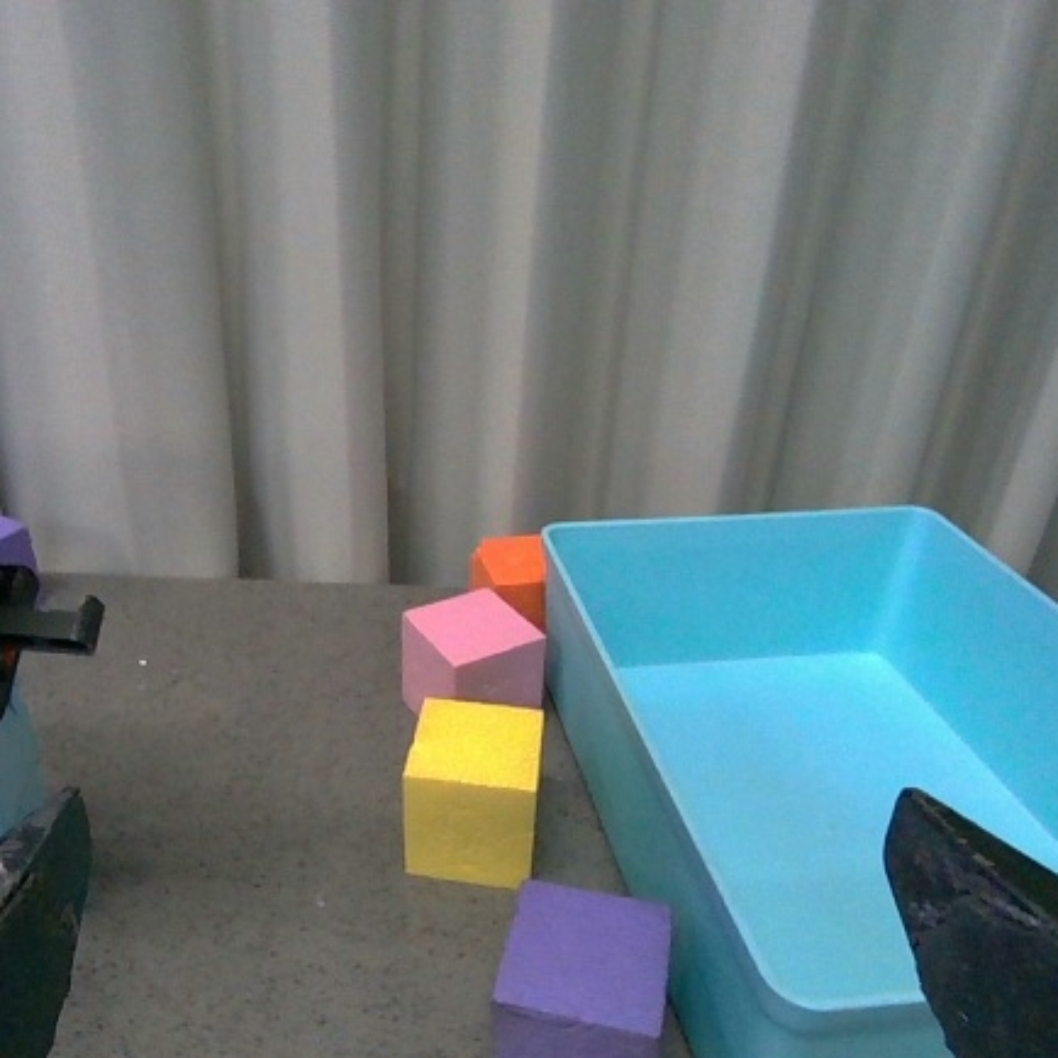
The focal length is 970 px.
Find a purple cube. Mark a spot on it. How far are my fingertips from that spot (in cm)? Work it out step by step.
Where the fingertips would meet: at (465, 815), depth: about 10.0 cm
Purple cube: at (583, 1005), depth: about 32.7 cm
Forward = object depth - fingertip depth = 32.7 - 10.0 = 22.7 cm
Right of the fingertips: about 5.8 cm
Down from the fingertips: about 11.6 cm
Total distance = sqrt(forward^2 + right^2 + down^2) = sqrt(22.7^2 + 5.8^2 + 11.6^2) = 26.1 cm
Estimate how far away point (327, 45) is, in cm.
52.6
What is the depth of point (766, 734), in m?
0.545
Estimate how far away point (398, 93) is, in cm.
57.9
